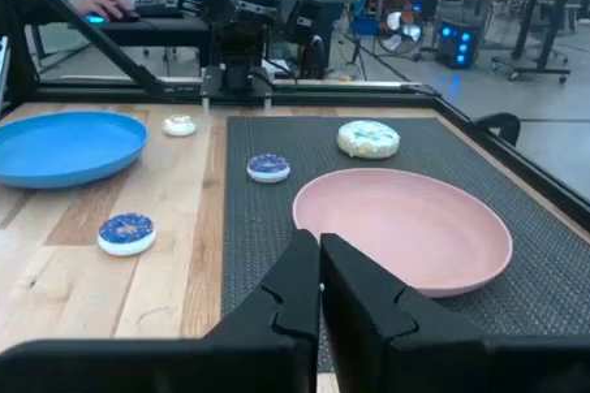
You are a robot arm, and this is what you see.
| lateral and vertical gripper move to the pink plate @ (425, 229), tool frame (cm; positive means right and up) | (13.3, -13.8) |
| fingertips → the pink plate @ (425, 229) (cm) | 33.3 |
